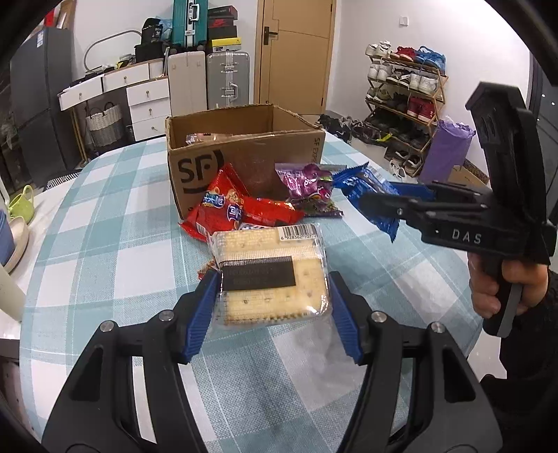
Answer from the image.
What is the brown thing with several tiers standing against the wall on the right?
It's a rack filled with shoes.
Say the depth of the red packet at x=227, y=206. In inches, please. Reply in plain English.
The red packet at x=227, y=206 has a depth from the camera of 11.4 in.
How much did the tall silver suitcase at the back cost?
I can't tell from the photo.
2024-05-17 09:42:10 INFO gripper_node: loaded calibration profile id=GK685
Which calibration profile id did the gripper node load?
GK685
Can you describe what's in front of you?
I see a room with a table under a pale checked cloth, holding an open cardboard box and several snack packets, with my black gripper fingers in view and suitcases and a shoe rack behind.
